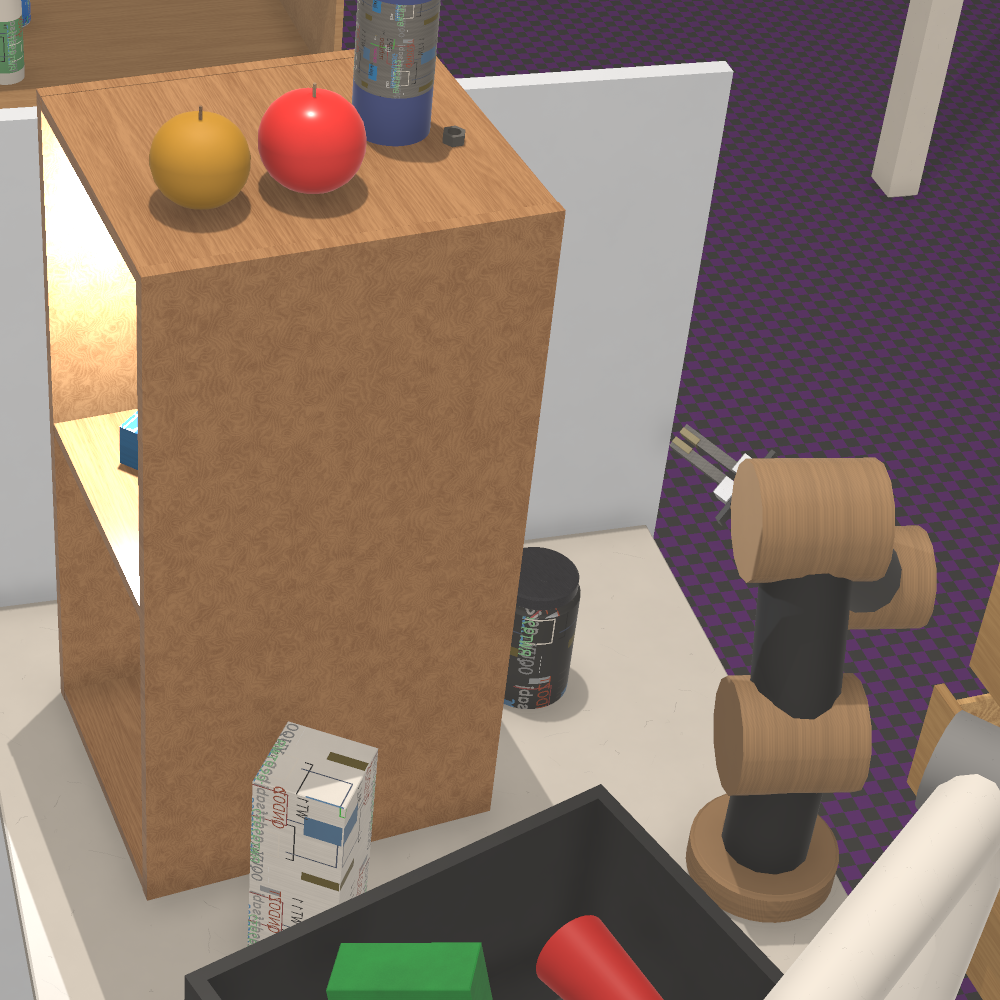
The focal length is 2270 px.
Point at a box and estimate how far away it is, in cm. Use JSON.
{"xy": [309, 828], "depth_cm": 176.6}
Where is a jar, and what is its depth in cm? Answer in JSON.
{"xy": [542, 629], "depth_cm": 206.5}
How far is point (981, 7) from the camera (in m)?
4.874
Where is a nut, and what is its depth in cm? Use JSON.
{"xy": [453, 136], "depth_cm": 169.3}
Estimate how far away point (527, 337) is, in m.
1.701
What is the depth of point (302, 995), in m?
1.725
